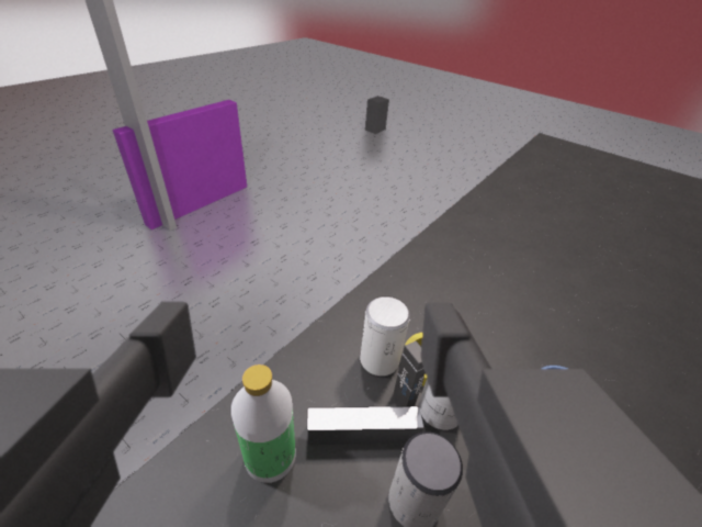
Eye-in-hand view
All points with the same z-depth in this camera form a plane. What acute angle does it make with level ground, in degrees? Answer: 50 degrees
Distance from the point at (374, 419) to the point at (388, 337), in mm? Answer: 114 millimetres
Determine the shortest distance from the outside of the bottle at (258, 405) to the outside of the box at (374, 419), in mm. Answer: 18 millimetres
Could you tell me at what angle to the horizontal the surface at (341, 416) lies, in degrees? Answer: 0 degrees
